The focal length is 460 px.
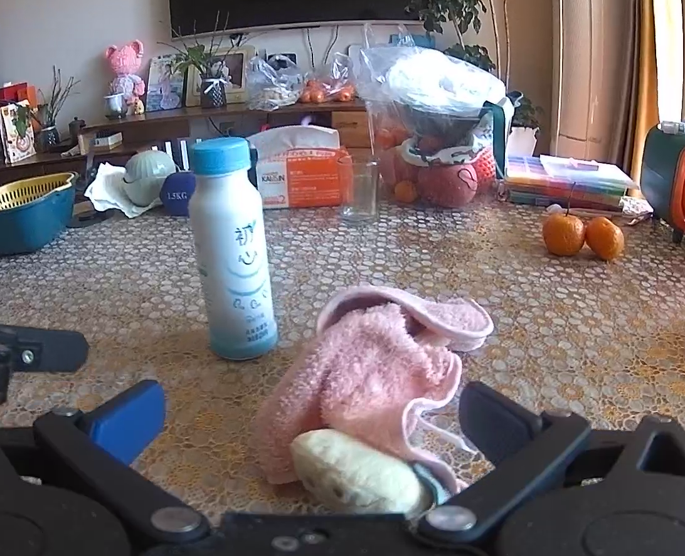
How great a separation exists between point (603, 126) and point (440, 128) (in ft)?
4.385

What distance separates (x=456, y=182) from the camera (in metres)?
0.602

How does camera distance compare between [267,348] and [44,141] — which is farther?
[44,141]

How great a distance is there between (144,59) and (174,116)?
1.492ft

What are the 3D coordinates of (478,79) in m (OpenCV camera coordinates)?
(0.192, -0.275, 0.592)

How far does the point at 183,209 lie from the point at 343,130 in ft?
4.055

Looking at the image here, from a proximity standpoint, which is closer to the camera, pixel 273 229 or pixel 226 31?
pixel 273 229

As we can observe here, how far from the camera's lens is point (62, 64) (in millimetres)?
1984

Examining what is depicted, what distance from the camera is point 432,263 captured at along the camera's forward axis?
18.93 inches

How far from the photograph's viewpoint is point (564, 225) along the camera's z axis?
47.8 cm

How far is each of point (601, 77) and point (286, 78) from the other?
120.6 cm

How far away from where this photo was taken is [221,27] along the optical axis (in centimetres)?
182.4

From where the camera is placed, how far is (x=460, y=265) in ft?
1.558

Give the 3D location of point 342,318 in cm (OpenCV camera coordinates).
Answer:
(0.0, 2.3, 26.3)

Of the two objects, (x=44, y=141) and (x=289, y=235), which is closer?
(x=289, y=235)

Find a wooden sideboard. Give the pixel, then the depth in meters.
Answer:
(174,130), 1.951 meters

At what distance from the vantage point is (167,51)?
6.338 feet

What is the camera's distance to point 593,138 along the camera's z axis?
156.9cm
